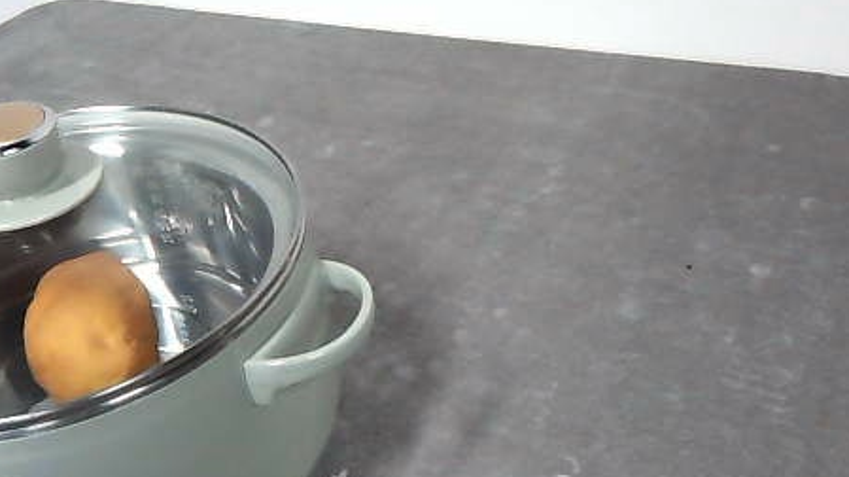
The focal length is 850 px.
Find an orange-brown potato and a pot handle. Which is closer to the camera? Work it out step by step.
Orange-brown potato: at (91, 324), depth ≈ 39.4 cm
Pot handle: at (267, 375), depth ≈ 33.6 cm
Depths: 33.6 < 39.4
Answer: pot handle
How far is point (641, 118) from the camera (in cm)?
67.0
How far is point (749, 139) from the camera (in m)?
0.63
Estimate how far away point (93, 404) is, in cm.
30.7
